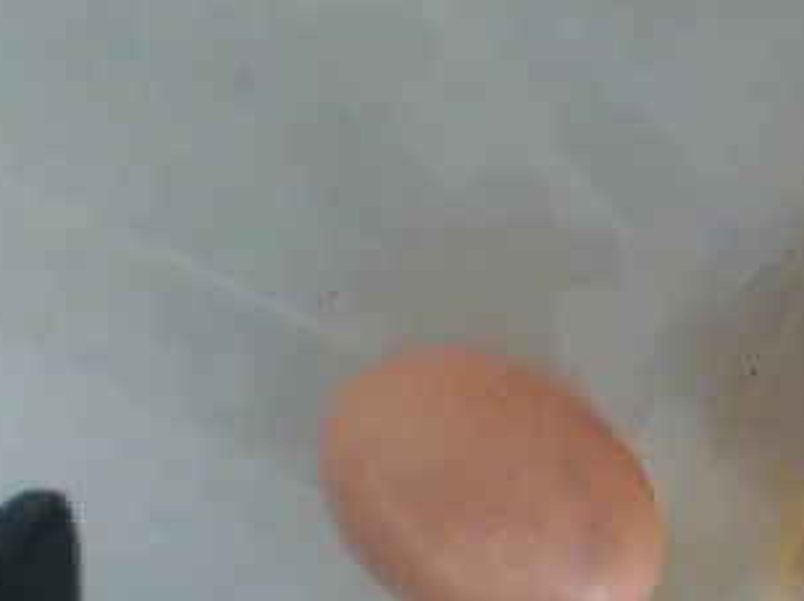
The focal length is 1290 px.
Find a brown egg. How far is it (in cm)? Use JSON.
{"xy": [490, 499], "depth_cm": 19.6}
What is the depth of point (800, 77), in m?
0.230
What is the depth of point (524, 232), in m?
0.229
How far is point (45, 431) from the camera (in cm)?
22.6
